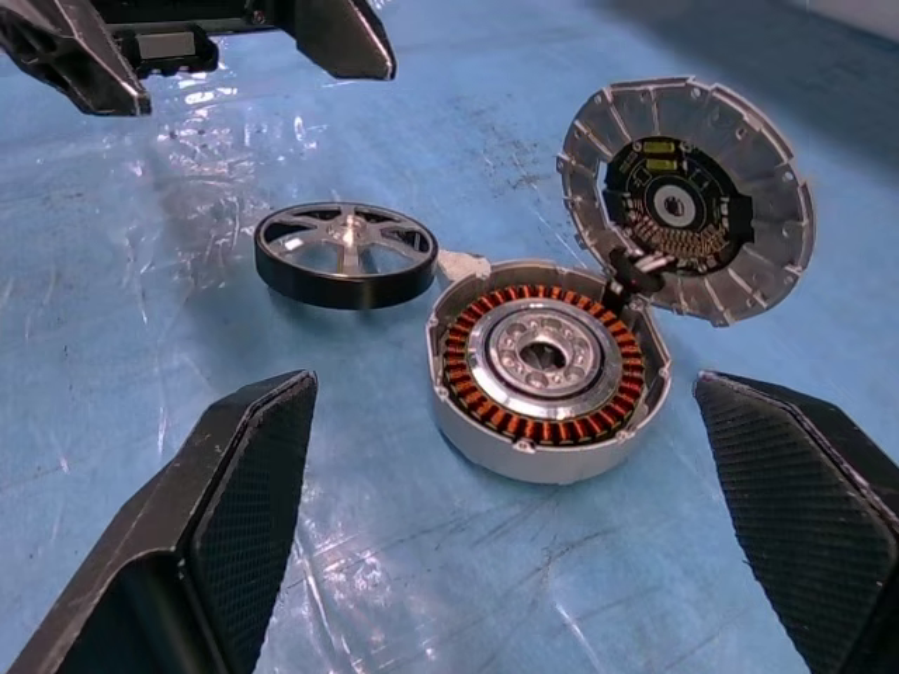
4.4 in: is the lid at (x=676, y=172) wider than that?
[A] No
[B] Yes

A

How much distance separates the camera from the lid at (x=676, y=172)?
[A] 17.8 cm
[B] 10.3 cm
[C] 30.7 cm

A

